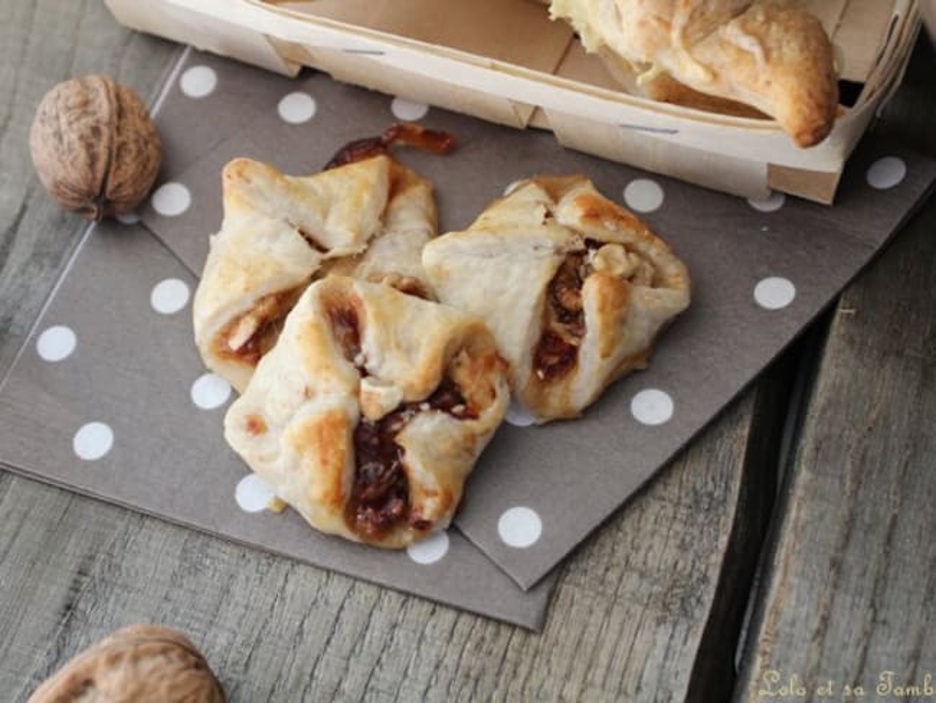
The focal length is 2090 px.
- measured depth of the walnut in shell seen at (95, 146): 0.582 m
- the point at (265, 52) vs the flaky pastry crust seen at (372, 411) closest: the flaky pastry crust seen at (372, 411)
- camera-to-point at (871, 584) distance: 0.523 m
